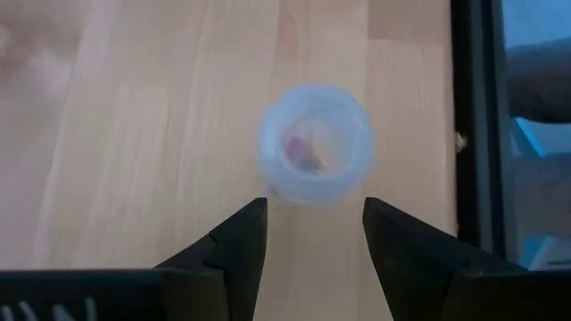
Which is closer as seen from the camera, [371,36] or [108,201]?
[108,201]

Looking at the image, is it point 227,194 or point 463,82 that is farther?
point 463,82

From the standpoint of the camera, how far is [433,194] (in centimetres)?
14.2

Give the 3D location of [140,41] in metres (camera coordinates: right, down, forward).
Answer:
(-0.073, -0.060, 0.142)

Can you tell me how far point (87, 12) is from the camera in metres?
0.14

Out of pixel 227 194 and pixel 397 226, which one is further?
pixel 227 194

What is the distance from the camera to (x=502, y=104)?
152 mm

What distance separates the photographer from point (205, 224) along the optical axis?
0.423ft

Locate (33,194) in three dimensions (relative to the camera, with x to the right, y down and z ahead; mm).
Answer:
(-111, 14, 125)

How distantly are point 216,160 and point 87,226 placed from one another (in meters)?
0.06

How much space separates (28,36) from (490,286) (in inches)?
7.81

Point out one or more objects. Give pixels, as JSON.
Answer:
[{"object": "clear bottle", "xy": [316, 144]}]

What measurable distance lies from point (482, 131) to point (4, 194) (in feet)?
0.74

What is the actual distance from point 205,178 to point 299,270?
2.34 inches

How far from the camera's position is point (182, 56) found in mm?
142

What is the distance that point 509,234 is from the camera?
5.44 inches

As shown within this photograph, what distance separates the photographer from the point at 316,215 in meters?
0.13

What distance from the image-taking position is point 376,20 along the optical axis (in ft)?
0.51
